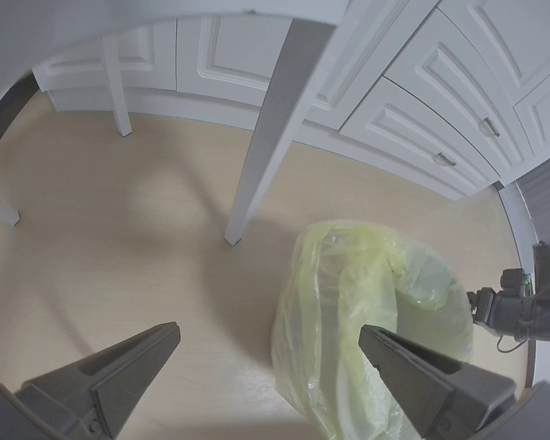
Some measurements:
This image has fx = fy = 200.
- Find the real distance, not the image one, between point column 315, row 183 and point column 204, row 315. Report lengths in cm.
= 39.2
- Which is nearer to the camera, would you say: point column 173, row 401 or point column 243, row 86?
= point column 173, row 401
- Estimate, in the real 3D scene, the distance from point column 404, row 166 to point column 243, row 86. Report lengths in cm.
= 56.7
- Point column 155, row 223 vs point column 315, row 183: is the first one nearer the camera?
= Yes.
- How far from point column 155, row 223 is point column 417, row 85 (cm)?
= 61.7
